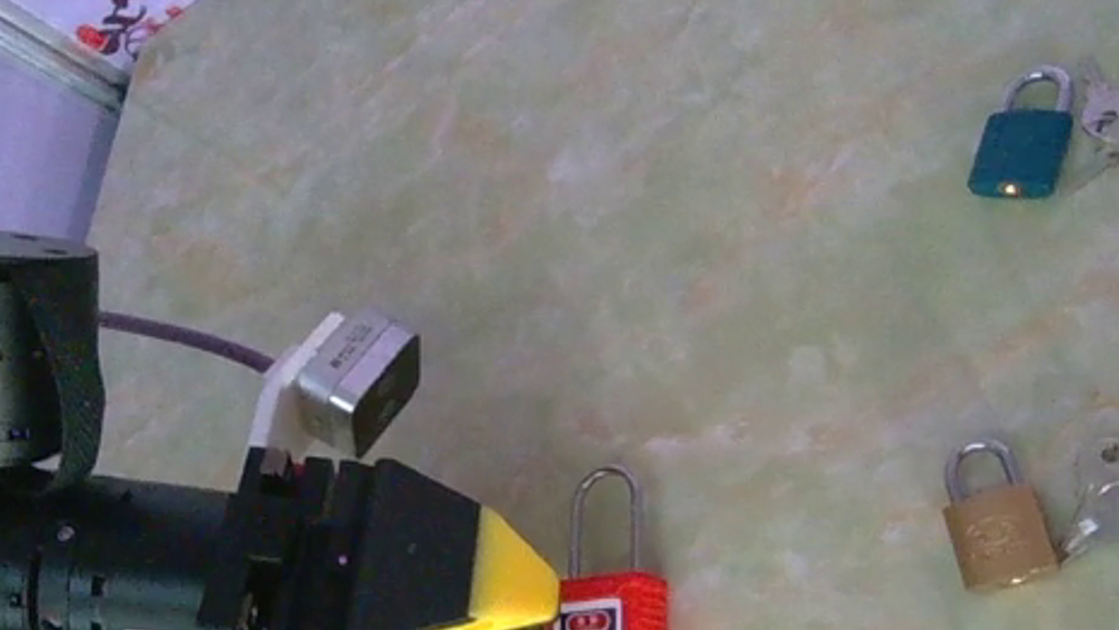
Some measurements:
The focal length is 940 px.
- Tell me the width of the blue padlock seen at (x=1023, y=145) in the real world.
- About 2.5 centimeters.
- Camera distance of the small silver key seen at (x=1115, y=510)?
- About 24.2 centimeters.
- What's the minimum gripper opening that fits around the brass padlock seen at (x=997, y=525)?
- About 2.4 centimeters.
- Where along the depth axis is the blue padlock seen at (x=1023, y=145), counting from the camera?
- About 28.0 centimeters.
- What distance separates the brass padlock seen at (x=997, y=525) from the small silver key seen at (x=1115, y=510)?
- About 2.9 centimeters.
